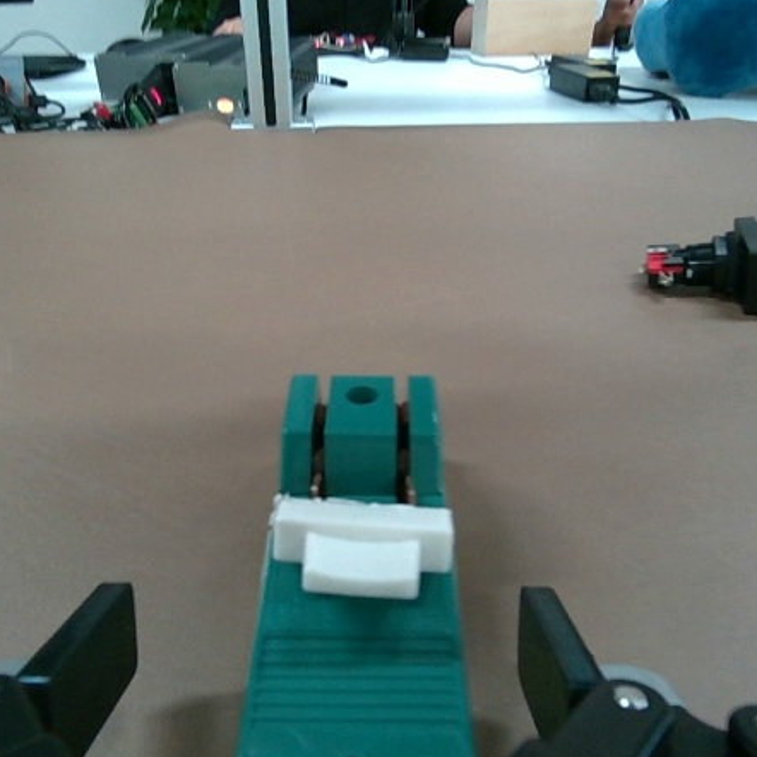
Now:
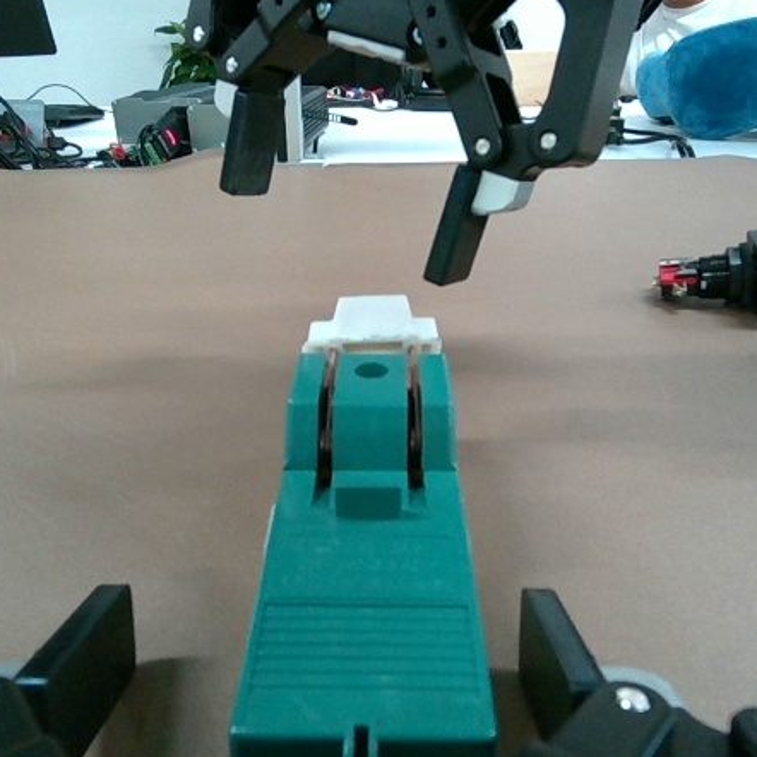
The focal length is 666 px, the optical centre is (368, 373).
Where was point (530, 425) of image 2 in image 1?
[515, 426]
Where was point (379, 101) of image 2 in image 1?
[370, 50]
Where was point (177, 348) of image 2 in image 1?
[170, 341]
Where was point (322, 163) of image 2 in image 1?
[312, 127]
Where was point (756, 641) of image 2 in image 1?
[717, 650]
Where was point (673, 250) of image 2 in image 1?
[662, 230]
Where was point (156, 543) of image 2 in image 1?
[158, 553]
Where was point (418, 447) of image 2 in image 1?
[407, 468]
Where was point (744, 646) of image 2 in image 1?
[706, 655]
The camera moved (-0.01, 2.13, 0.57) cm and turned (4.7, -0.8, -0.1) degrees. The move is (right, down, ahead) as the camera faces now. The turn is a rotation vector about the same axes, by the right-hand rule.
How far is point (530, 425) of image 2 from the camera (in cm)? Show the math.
In image 1: (515, 426)
Lens distortion: small
Without the rotation = (515, 426) rotated by (-4.7, 0.8, 0.1) degrees = (526, 482)
Shift in y = 482 − 425 = 57 px
Pixels from centre = 482 − 373 = 109 px
Depth = (focal length × move down − pixels from centre × move ahead) ÷ shift = (666 × 2.13 − 109 × 0.57) ÷ 57 = (1418.58 − 62.13) ÷ 57 = 1356.45 ÷ 57 = 23.8 cm
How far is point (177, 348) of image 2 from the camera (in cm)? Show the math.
In image 1: (170, 341)
Lens distortion: small
Without the rotation = (170, 341) rotated by (-4.7, 0.8, 0.1) degrees = (180, 395)
Shift in y = 395 − 348 = 47 px
Pixels from centre = 395 − 373 = 22 px
Depth = (focal length × move down − pixels from centre × move ahead) ÷ shift = (666 × 2.13 − 22 × 0.57) ÷ 47 = (1418.58 − 12.54) ÷ 47 = 1406.04 ÷ 47 = 29.9 cm
